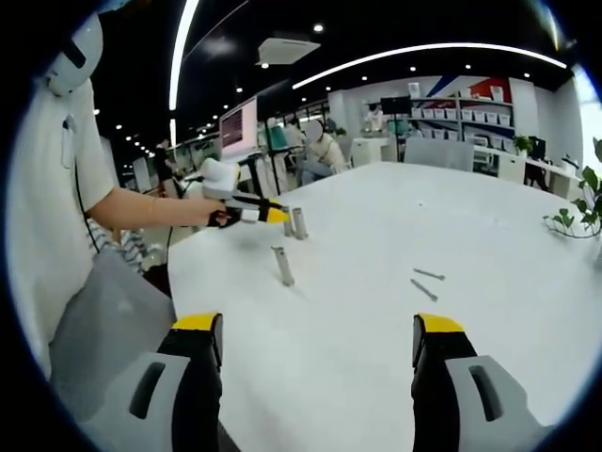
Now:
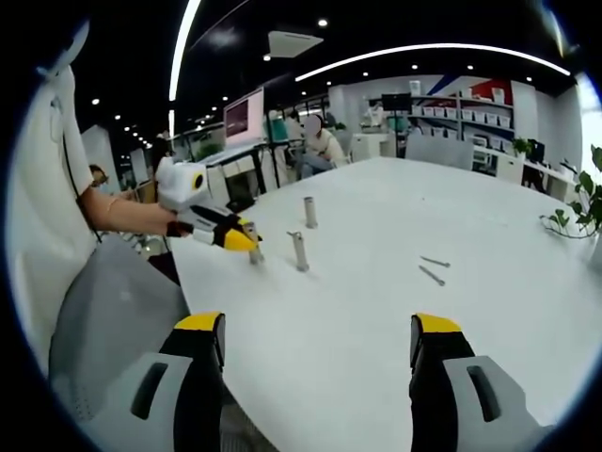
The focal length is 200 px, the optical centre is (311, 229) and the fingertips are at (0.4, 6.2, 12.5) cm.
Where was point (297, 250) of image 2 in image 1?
[281, 265]
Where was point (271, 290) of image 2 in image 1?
[261, 304]
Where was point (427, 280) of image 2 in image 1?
[420, 294]
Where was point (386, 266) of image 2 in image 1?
[376, 279]
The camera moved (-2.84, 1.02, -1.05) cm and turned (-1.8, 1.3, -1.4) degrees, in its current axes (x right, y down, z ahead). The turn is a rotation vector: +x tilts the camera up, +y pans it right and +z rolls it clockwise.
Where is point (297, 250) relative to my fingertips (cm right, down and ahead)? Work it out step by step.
Match in image 1: (281, 265)
Lens distortion: small
Corrected for the turn = (281, 265) rotated by (1.8, -1.3, 1.4) degrees = (276, 258)
Disparity in x = 276 − 297 = -21 px
Pixels from centre = 276 − 311 = -35 px
Depth = (focal length × move right − pixels from centre × move ahead) ÷ disparity = (200 × (-2.84) − (-35) × (-1.05)) ÷ (-21) = (-568 − 36.75) ÷ (-21) = -604.75 ÷ (-21) = 28.8 cm
Right of the camera = (x − centre x) × depth ÷ focal length = (297 − 311) × 28.8 ÷ 200 = -2.0 cm
Down from the camera = (y − centre y) × depth ÷ focal length = (250 − 229) × 28.8 ÷ 200 = 3.0 cm
Offset = (right, down, depth) − fingertips = (-2.0, 3.0, 28.8) − (0.4, 6.2, 12.5) = (-2.4, -3.2, 16.3) cm
Would the fingertips close on that exact spot? no
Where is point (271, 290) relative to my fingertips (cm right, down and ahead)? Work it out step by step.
Match in image 1: (261, 304)
Lens distortion: too large to triangulate
Depth ≈ 27.5 cm
Right of the camera ≈ -5.8 cm
Down from the camera ≈ 8.8 cm
Offset = (right, down, depth) − fingertips = (-5.8, 8.8, 27.5) − (0.4, 6.2, 12.5) = (-6.2, 2.6, 15.0) cm
Would the fingertips close on that exact spot? no
